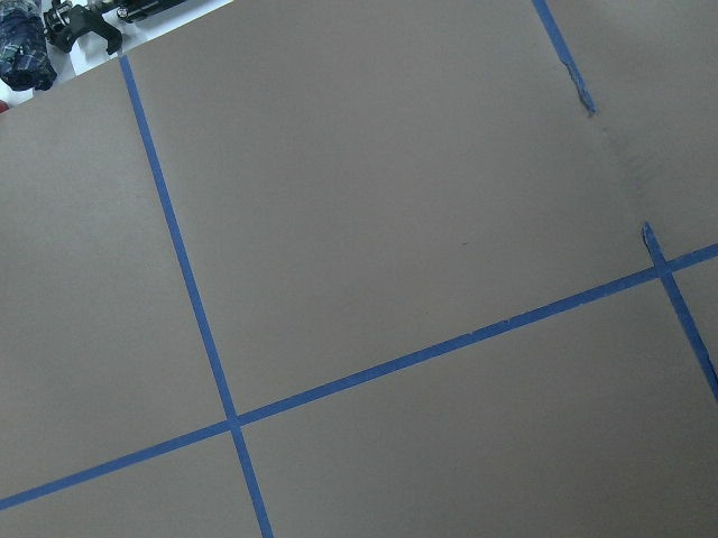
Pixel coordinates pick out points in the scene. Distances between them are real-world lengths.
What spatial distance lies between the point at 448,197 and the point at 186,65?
305 millimetres

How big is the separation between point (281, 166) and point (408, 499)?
0.329 m

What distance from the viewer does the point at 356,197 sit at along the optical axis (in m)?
0.491

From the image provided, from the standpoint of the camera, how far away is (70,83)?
56.5cm

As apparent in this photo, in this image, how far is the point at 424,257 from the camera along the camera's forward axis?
0.474m

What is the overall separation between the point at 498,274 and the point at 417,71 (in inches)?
8.11

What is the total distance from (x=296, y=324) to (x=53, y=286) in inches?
10.53

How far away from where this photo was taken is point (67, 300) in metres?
0.537

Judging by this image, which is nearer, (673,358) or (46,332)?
(673,358)

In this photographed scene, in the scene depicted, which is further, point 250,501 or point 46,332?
point 46,332

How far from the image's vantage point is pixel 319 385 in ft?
1.575

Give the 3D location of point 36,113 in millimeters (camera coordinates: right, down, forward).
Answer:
(-354, -174, 569)

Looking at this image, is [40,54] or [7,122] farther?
[40,54]

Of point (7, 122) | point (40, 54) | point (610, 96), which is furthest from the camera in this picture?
point (40, 54)

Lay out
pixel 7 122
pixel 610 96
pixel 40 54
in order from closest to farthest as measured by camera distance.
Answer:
pixel 610 96, pixel 7 122, pixel 40 54

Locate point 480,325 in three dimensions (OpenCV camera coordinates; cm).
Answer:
(10.6, 4.7, 45.8)

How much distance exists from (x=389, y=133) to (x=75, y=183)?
335mm

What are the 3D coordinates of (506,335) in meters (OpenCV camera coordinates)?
(0.128, 0.055, 0.453)

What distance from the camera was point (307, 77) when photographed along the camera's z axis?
1.685 ft

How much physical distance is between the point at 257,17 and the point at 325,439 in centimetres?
42.2

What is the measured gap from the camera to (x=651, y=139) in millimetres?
448

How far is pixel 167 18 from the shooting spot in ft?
2.114

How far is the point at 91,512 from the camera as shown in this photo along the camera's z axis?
509mm
